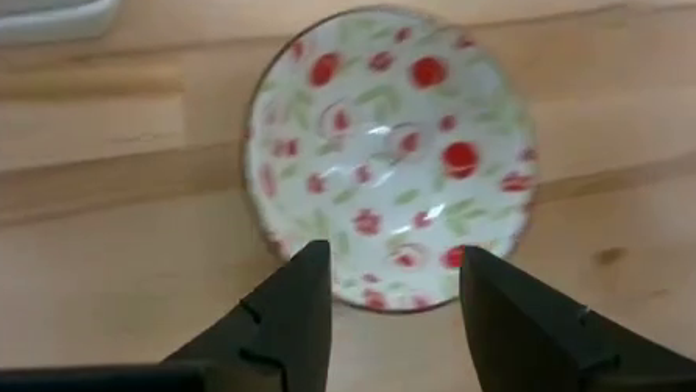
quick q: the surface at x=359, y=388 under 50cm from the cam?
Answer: yes
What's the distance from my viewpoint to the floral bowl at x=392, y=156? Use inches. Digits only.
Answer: 8.8
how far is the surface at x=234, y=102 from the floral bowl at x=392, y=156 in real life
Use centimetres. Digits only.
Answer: 7.6
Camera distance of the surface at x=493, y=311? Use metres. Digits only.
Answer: 0.086
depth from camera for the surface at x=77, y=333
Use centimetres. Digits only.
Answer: 20.3
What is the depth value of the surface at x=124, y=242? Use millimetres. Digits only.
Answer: 212
